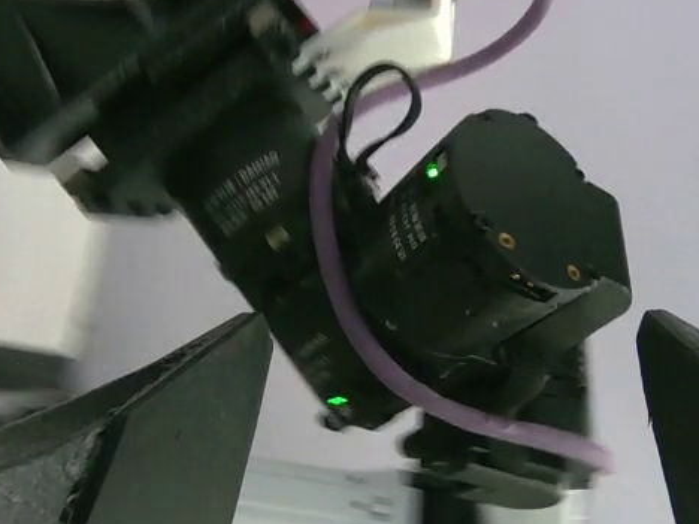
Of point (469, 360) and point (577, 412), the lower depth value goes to point (469, 360).
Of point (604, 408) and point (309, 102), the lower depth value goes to point (309, 102).
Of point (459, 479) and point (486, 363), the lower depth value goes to point (486, 363).
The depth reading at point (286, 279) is 8.5in.
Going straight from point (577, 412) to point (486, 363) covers 2.7in.
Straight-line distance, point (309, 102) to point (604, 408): 23.3in.
